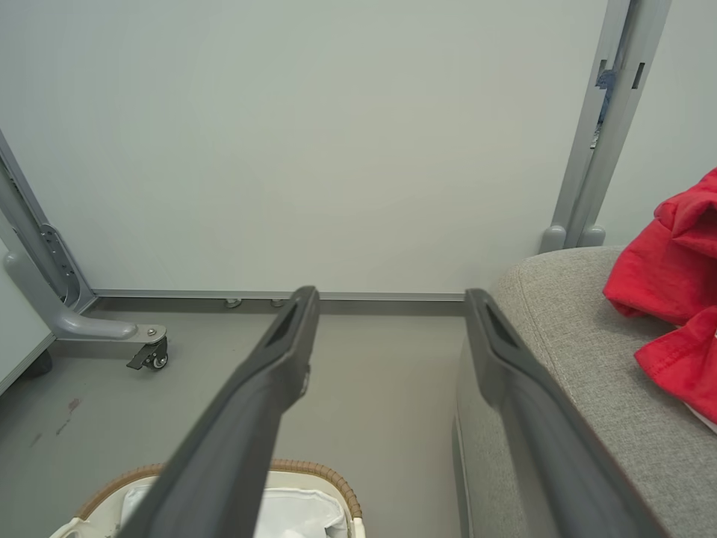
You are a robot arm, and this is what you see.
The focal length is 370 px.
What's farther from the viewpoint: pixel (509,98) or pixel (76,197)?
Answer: Pixel (76,197).
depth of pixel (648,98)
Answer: About 50.5 cm.
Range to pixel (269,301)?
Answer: Roughly 87.5 cm from the viewpoint.
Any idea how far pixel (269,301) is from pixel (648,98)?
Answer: ~80.9 cm
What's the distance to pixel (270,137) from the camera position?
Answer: Maybe 59.5 cm.
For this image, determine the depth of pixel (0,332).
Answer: Approximately 59.8 cm.
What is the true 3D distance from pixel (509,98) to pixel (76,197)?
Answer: Best guess: 77.2 cm.
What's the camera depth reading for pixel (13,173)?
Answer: 65.0 cm or so.
